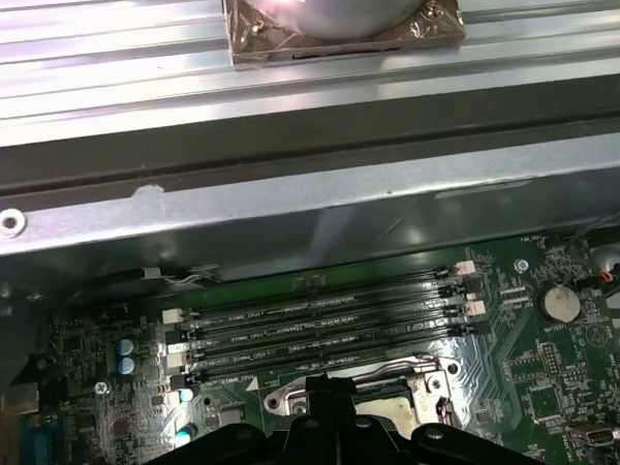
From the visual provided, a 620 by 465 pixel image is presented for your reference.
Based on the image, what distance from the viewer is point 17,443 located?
0.180 metres

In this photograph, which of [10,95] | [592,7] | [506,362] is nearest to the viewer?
[506,362]

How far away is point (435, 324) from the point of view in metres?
0.218

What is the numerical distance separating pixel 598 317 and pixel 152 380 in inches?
9.61

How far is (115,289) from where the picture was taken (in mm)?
190

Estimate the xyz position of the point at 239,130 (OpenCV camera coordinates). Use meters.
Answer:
(-0.013, -0.018, 0.073)

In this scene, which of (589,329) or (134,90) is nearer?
(589,329)

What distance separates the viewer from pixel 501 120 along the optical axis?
78mm

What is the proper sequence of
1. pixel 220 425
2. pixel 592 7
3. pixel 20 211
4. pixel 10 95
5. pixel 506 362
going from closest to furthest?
pixel 20 211 → pixel 220 425 → pixel 506 362 → pixel 10 95 → pixel 592 7

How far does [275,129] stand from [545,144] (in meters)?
0.051

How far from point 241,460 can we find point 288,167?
77 millimetres

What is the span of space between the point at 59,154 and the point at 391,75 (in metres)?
0.250

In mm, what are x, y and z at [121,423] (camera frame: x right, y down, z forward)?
(-93, 94, 198)

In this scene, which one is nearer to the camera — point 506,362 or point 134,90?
point 506,362

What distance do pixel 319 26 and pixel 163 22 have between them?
0.353 feet

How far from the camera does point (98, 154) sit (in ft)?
0.231

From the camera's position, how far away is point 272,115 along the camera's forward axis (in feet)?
0.243

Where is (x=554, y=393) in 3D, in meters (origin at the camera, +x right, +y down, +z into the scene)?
(0.131, 0.086, 0.216)

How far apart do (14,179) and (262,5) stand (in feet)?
0.800

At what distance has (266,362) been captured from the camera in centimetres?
20.9

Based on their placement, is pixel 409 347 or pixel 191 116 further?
pixel 191 116

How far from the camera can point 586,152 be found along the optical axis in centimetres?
7.9

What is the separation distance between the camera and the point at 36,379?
0.191 meters
